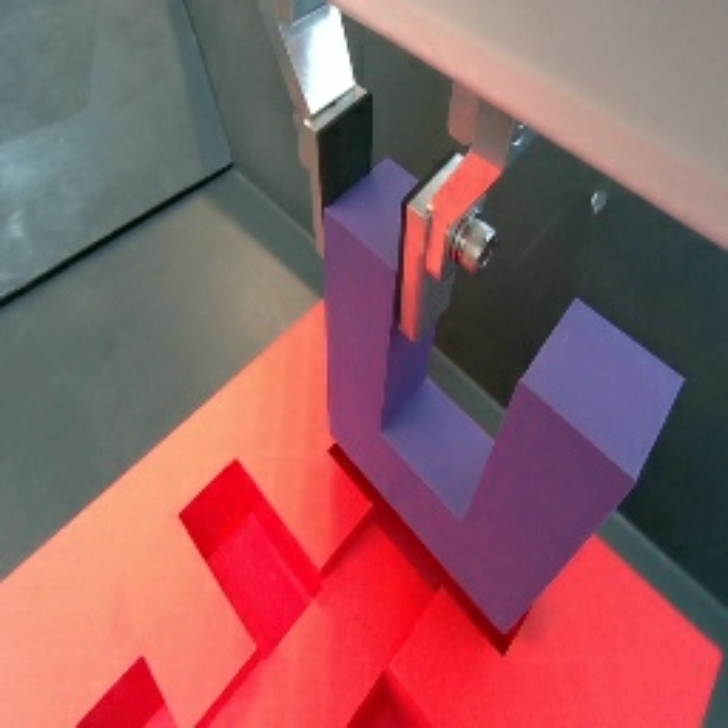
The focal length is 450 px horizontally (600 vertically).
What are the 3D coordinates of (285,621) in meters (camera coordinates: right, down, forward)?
(-0.036, 0.100, 0.227)

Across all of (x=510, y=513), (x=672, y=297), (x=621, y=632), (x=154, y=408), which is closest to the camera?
(x=510, y=513)

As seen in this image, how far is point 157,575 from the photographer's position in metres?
0.19

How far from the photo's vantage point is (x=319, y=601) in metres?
0.20

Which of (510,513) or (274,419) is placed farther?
(274,419)

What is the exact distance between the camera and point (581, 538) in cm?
12.0

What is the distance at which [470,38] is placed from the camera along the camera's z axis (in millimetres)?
73

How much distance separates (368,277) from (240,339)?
215 millimetres

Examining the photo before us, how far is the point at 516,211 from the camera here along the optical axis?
0.27 meters

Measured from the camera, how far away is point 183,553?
0.20m

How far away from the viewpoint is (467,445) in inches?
7.00

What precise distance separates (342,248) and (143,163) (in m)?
0.34

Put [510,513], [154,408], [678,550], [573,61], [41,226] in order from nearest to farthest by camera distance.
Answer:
[573,61] < [510,513] < [678,550] < [154,408] < [41,226]

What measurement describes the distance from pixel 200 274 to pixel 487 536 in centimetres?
29.6

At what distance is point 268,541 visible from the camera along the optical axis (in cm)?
24.7

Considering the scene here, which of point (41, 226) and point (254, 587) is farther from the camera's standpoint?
point (41, 226)

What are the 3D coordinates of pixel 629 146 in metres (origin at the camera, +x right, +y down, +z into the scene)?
(0.040, -0.024, 0.064)

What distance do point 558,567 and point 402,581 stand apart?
8.8 centimetres

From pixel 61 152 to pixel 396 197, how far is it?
36.0 cm

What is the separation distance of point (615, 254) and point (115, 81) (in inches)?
16.40

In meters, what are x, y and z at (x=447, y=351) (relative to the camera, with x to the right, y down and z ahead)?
(0.067, -0.007, 0.323)

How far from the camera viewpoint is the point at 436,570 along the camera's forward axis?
8.37 inches

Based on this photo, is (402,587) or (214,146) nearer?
(402,587)
